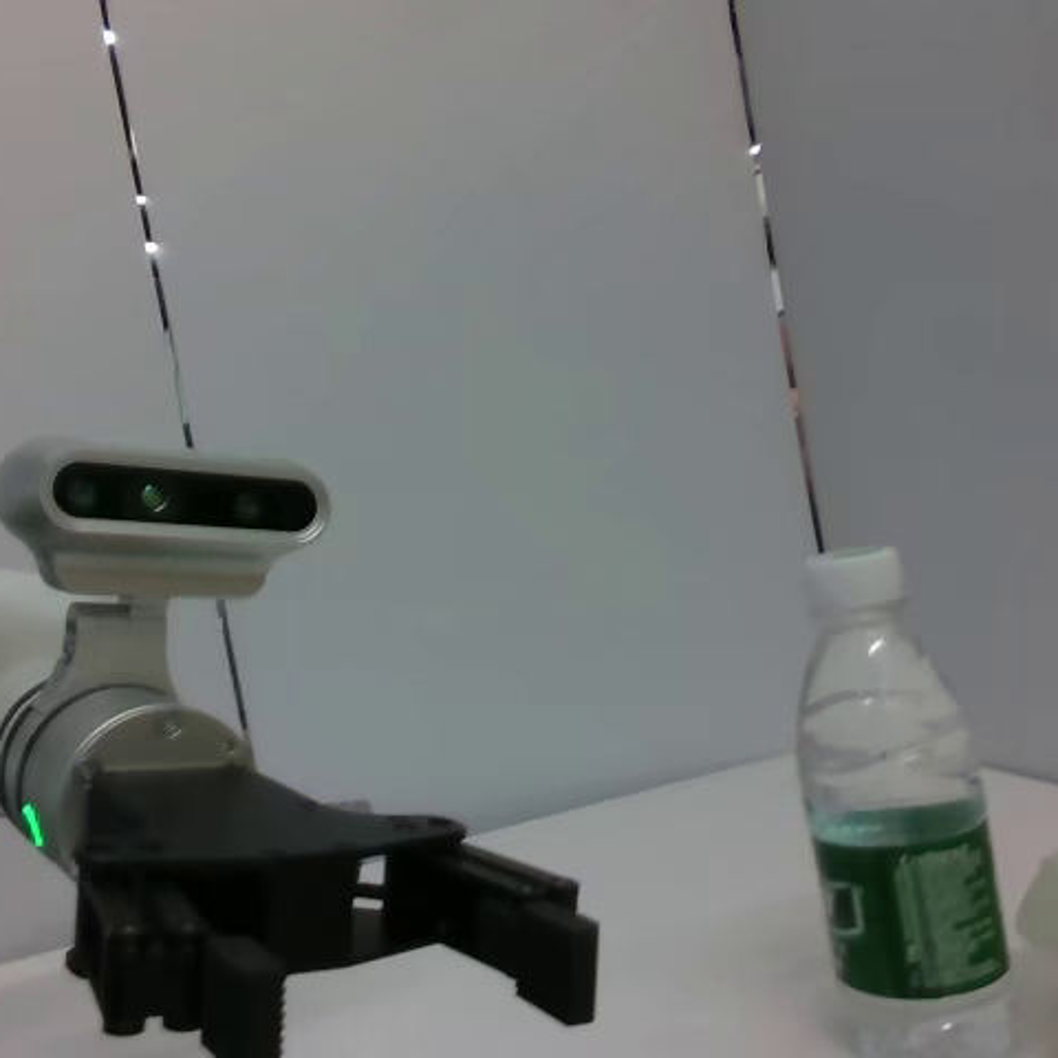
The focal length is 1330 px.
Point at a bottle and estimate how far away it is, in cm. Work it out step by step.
Location: (895, 803)
Endpoints: (809, 823), (982, 792)
Size in the image = sqrt((982 - 809)**2 + (823 - 792)**2) = 176 px
Actual size ~ 5.8 cm
Distance from the camera = focal length * actual size / size in the image = 1330 * 5.8 / 176 = 43.8 cm
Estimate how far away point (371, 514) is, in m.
0.849
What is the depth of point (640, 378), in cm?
88.9
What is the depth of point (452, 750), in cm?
86.9
